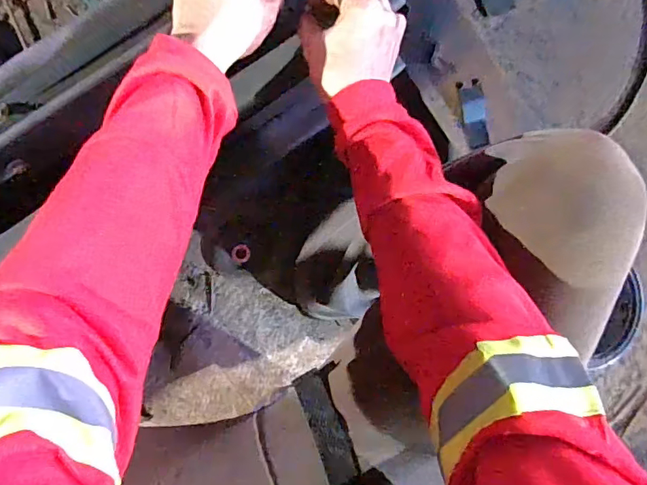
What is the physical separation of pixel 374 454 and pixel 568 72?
72.8 cm

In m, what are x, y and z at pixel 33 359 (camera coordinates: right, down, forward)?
(-0.133, 0.053, 0.225)

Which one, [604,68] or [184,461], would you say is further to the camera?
[604,68]

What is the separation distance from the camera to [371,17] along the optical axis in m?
0.371

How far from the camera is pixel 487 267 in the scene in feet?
1.092

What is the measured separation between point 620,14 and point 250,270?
751mm

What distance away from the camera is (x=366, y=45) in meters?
0.375

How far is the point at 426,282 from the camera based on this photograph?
0.339 metres

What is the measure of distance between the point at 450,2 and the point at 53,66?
0.424 m

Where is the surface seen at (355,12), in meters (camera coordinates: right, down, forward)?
(0.025, -0.177, 0.368)

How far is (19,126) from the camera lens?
407 mm

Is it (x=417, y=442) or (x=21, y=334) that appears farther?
(x=417, y=442)

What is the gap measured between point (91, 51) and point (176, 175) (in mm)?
235

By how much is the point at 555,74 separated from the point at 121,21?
2.242ft

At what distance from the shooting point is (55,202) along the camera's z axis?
0.927ft

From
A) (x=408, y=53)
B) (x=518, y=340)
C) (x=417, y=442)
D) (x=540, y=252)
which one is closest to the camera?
(x=518, y=340)

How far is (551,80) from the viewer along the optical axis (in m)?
0.808

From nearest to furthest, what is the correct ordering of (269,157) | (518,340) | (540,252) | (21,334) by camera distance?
(21,334), (518,340), (540,252), (269,157)

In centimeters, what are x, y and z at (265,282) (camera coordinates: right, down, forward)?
(-9.0, 6.1, 75.7)

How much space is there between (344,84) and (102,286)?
23.1cm

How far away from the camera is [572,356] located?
287 mm

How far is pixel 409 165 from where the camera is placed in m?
0.355
